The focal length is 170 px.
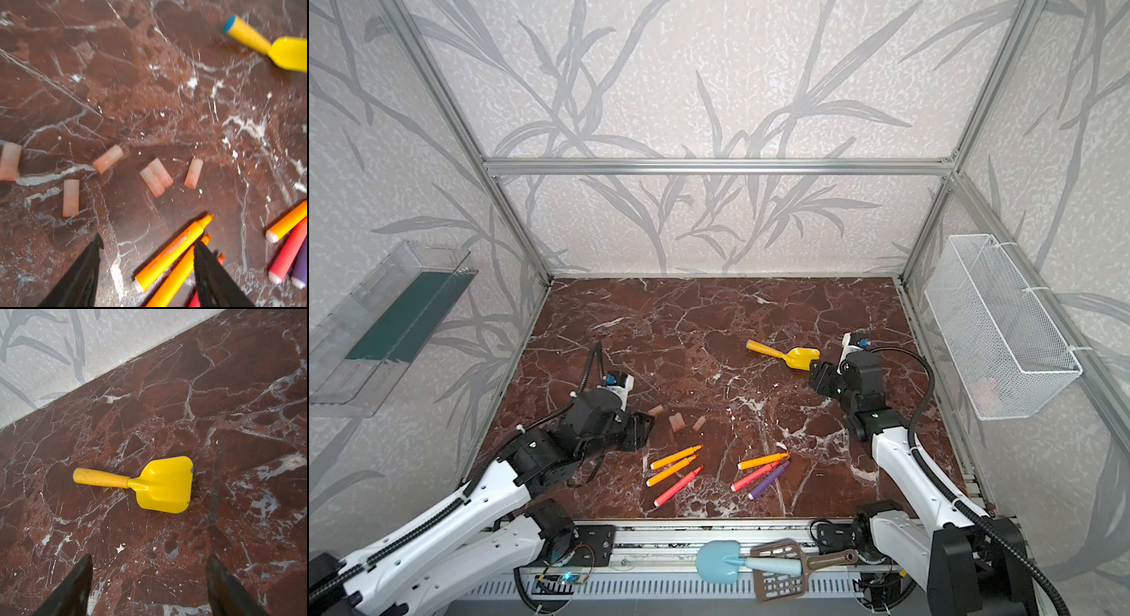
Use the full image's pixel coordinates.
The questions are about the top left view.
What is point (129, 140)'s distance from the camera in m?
0.230

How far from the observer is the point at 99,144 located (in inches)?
8.55

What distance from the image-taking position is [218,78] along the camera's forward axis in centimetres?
30.2

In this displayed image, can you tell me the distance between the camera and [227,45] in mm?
326

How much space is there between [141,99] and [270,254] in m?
0.278

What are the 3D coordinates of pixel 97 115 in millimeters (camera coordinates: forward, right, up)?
(224, -73, 46)

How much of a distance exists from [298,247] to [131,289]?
24.0cm

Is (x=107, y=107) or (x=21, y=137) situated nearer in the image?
(x=21, y=137)

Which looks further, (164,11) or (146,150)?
(164,11)

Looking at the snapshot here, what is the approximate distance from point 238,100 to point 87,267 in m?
0.317

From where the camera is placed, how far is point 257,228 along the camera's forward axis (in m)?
0.262

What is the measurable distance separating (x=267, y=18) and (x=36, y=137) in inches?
19.37

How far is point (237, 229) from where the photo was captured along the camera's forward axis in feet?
0.825

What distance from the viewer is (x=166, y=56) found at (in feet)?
0.911

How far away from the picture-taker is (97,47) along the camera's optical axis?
0.804ft

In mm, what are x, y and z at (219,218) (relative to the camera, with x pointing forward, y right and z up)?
(247, 90, -83)

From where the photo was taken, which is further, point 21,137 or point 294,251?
point 294,251
